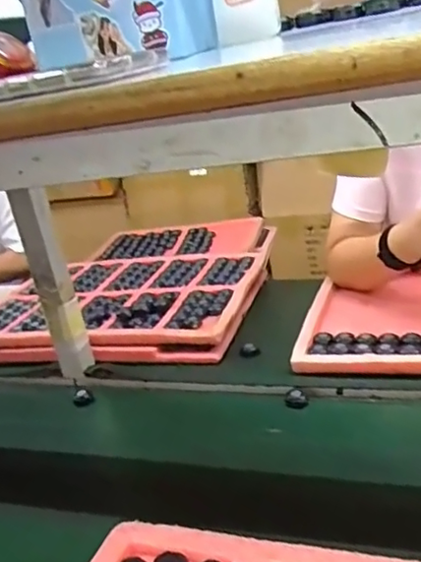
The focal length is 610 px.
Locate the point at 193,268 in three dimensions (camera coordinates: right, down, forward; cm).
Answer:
(-3.5, -2.6, 124.3)

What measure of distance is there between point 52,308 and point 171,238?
0.927 meters

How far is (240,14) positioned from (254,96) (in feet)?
0.826

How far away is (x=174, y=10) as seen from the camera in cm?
43.6

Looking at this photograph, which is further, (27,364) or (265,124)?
(27,364)

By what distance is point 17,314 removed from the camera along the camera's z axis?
1.133m

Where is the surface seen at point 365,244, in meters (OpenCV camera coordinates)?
(0.265, -0.062, 1.050)

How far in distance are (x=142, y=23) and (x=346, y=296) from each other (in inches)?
28.29

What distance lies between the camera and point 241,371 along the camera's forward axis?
90.2 cm

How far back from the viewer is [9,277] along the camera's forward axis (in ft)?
5.600

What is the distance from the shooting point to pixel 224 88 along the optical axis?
28.2 centimetres

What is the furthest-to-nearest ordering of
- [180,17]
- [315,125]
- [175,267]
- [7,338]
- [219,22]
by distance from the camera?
[175,267] > [7,338] > [219,22] > [180,17] > [315,125]

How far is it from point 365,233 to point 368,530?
0.529 meters

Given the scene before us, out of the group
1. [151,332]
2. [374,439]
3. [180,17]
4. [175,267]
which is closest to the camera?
[180,17]

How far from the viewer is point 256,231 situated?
70.94 inches

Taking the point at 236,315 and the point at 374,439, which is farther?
the point at 236,315

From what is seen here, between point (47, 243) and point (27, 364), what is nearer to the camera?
point (47, 243)

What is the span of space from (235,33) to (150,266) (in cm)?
82.8

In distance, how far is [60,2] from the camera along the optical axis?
1.464 ft

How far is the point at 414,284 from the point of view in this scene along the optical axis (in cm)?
107.5

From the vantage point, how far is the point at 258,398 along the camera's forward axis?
0.831m

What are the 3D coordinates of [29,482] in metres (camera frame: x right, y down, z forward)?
(-0.277, 0.308, 0.929)

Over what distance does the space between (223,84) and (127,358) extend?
2.409ft
